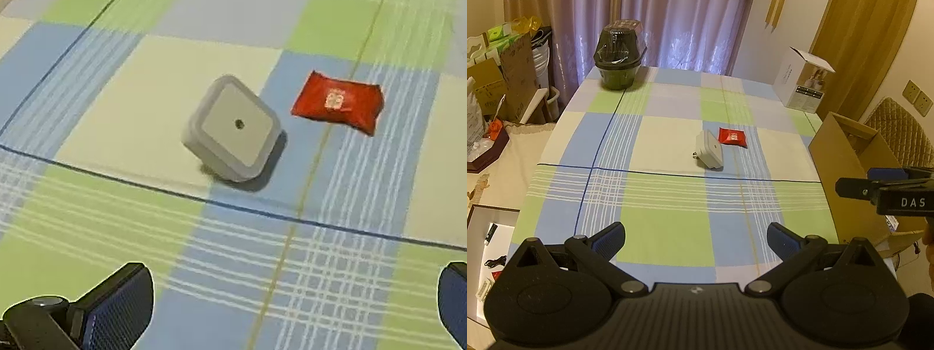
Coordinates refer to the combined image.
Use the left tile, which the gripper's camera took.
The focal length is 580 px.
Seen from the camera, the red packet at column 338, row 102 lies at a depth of 46.0 cm.
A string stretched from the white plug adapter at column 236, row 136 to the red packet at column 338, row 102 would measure 9.2 cm.
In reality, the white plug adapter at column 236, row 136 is 6.8 cm wide.
